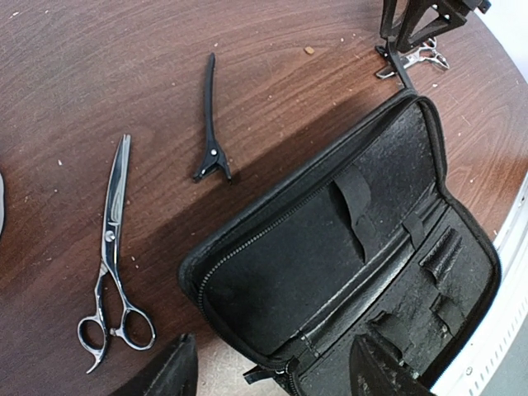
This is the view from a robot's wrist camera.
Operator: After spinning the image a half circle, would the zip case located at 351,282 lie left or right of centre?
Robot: left
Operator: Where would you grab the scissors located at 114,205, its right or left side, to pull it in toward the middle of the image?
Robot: right
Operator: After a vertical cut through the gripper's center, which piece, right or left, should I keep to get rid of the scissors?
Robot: right
